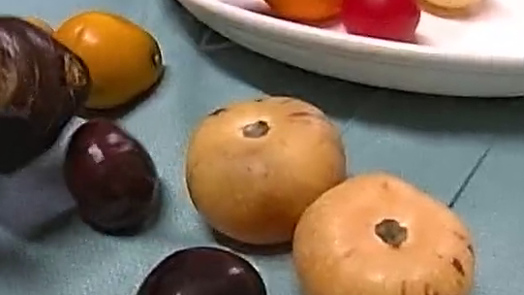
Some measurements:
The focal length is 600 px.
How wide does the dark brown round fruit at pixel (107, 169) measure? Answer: 28 mm.
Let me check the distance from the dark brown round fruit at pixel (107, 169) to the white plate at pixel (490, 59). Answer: 119 mm.
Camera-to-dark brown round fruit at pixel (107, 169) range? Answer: 167 mm.
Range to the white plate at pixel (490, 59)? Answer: 159 mm.
